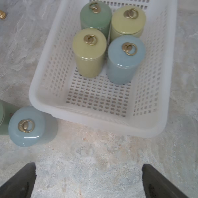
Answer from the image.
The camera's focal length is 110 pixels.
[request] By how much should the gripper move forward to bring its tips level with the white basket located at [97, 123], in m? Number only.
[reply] 0.106
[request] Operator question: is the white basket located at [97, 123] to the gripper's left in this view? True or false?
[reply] false
